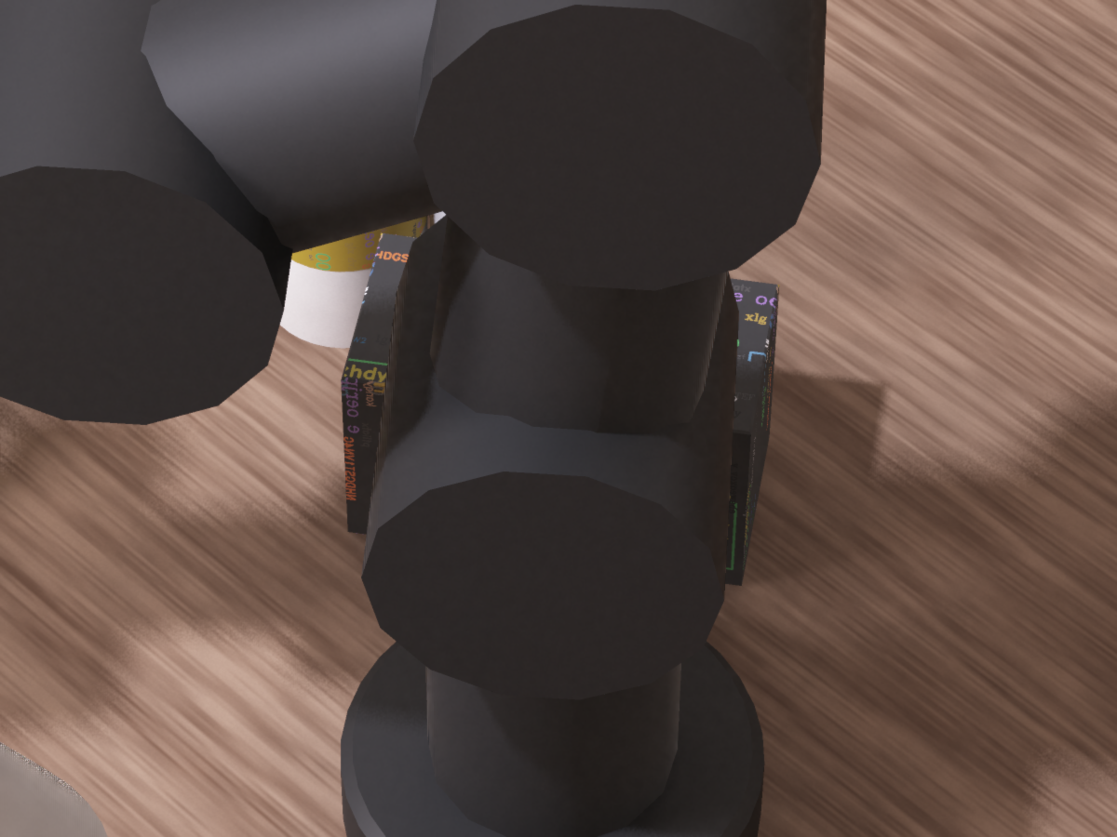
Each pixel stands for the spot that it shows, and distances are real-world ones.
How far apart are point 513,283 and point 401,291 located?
0.419 ft

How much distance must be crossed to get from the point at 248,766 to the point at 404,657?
65 mm

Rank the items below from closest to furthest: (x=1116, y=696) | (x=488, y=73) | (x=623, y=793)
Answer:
(x=488, y=73)
(x=623, y=793)
(x=1116, y=696)

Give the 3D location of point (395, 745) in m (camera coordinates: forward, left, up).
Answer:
(1.399, 0.053, -0.105)

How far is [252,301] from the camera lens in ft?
3.887

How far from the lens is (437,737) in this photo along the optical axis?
136.9 cm

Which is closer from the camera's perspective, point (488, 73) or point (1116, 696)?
point (488, 73)

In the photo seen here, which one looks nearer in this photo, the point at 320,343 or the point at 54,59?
the point at 54,59

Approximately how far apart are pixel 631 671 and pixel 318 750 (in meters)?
0.195

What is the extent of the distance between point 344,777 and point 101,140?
0.308m

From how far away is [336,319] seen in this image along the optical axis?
1.549m

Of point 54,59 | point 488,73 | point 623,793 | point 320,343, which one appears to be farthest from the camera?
point 320,343

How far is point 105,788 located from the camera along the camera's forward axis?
56.31 inches

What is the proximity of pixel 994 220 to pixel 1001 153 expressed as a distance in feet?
0.115

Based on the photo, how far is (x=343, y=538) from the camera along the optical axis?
1501 millimetres

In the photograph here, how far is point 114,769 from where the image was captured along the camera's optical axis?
1.435 meters

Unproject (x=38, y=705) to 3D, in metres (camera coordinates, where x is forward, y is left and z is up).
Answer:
(1.453, 0.174, -0.096)

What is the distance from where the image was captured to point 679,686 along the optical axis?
4.498ft

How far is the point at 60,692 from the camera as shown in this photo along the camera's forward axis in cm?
145.6

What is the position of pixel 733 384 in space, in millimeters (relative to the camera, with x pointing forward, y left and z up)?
(1300, -52, 10)

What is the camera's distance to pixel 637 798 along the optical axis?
54.06 inches

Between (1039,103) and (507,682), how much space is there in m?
0.455
